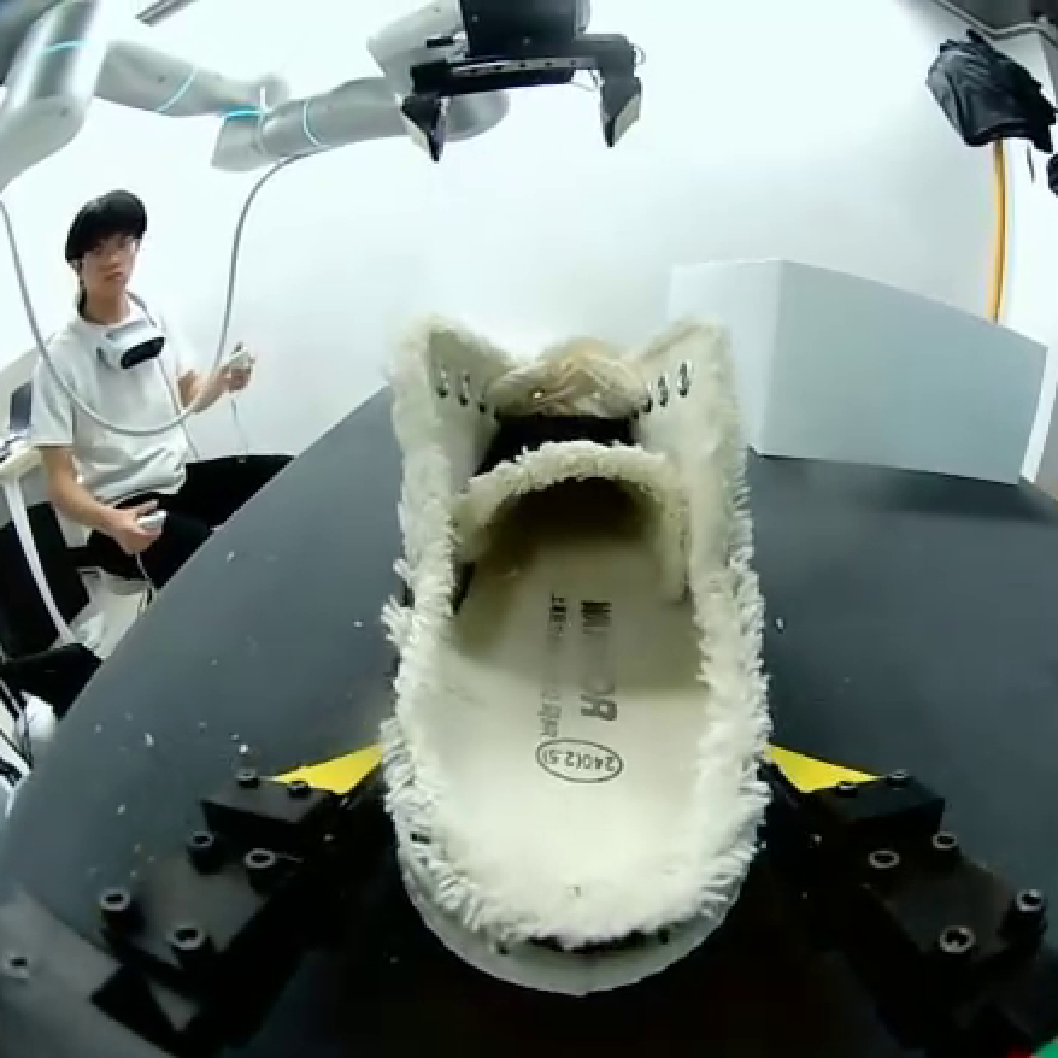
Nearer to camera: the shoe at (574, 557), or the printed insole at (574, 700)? printed insole
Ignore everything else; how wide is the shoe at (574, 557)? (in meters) 0.065
